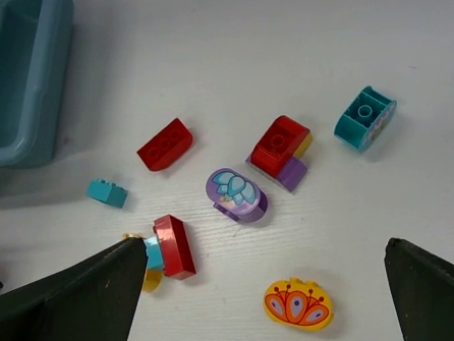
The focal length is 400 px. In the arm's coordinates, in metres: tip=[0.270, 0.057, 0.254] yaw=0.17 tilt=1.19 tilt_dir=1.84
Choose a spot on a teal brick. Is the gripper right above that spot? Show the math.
Teal brick: at (363, 116)
Going straight down, the gripper lands at: (331, 293)
Offset right in the picture: about 0.044 m
Offset up in the picture: about 0.163 m
Picture right, in the arm's axes = (cos(yaw), sin(yaw)) = (cos(0.17), sin(0.17)) = (0.986, 0.169)
Picture up, in the arm's axes = (-sin(yaw), cos(yaw)) = (-0.169, 0.986)
Move = offset right * picture right + offset up * picture up = 0.044 * (0.986, 0.169) + 0.163 * (-0.169, 0.986) = (0.016, 0.168) m
New position = tip + move = (0.270, 0.057) + (0.016, 0.168) = (0.286, 0.225) m
Length of the move = sqrt(0.016^2 + 0.168^2) = 0.169 m
Lined up (within 0.02 m)? 0.169 >= 0.02, so no
